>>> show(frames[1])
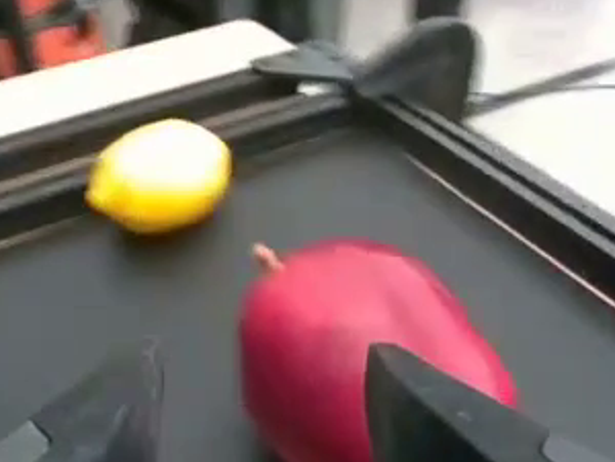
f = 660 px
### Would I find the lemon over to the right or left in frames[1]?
Left

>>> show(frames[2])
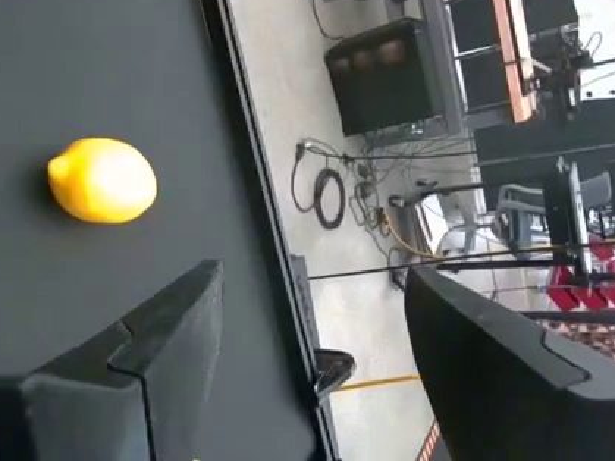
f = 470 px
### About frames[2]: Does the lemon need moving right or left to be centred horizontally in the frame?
Right

